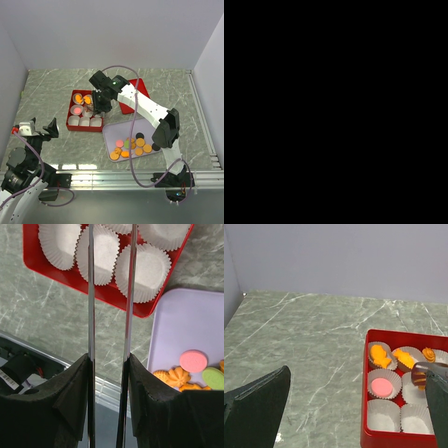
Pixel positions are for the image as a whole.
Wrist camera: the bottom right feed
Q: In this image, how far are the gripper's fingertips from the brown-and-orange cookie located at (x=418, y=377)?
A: About 32.3 cm from the brown-and-orange cookie located at (x=418, y=377).
